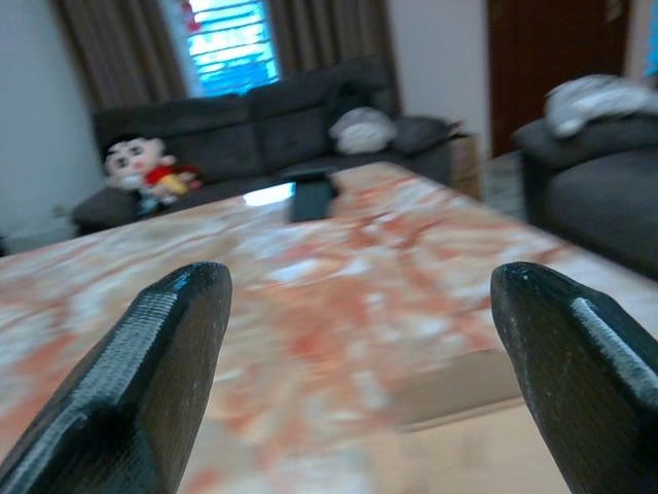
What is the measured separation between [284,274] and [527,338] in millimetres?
399

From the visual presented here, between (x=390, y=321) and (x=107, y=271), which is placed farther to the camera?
(x=107, y=271)

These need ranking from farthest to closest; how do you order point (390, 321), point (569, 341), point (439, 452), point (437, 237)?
1. point (437, 237)
2. point (390, 321)
3. point (439, 452)
4. point (569, 341)

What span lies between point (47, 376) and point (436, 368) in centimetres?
34.8

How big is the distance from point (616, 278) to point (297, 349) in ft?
0.907

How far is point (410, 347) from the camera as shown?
319 millimetres

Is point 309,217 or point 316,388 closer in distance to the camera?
point 316,388

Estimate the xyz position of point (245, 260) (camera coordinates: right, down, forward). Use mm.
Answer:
(-109, 17, 527)

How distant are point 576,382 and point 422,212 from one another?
0.508 m

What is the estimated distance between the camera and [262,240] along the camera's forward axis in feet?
1.903

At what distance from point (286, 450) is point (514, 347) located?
0.205 metres

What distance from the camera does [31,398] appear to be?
0.354 m

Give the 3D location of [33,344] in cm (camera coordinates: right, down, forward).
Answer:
(-31.6, 10.3, 43.8)

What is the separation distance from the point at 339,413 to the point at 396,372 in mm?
51

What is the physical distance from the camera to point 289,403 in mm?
290

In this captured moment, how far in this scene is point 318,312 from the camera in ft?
1.272

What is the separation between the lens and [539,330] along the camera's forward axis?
0.265 feet

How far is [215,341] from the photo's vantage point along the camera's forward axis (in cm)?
9.5

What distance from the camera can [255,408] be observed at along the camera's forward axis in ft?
0.959

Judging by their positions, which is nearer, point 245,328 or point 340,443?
point 340,443

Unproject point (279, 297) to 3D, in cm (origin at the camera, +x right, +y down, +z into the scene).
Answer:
(-5.4, 5.2, 42.7)

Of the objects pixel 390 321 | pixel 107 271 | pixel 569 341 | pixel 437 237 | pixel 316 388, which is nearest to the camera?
pixel 569 341

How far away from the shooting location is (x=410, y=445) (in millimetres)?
236
